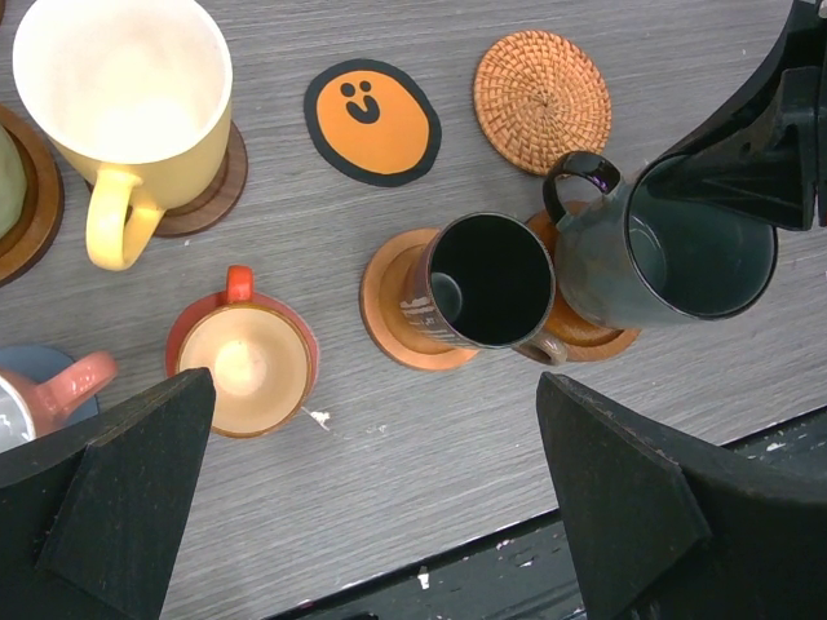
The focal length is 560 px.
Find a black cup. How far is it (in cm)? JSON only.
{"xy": [489, 278], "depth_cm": 31.5}
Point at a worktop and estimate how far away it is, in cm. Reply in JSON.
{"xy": [663, 375], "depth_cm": 39.6}
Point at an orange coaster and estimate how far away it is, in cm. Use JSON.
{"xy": [385, 304], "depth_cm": 34.0}
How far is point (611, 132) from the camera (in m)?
0.408
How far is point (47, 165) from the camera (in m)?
0.297
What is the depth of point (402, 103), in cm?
36.3
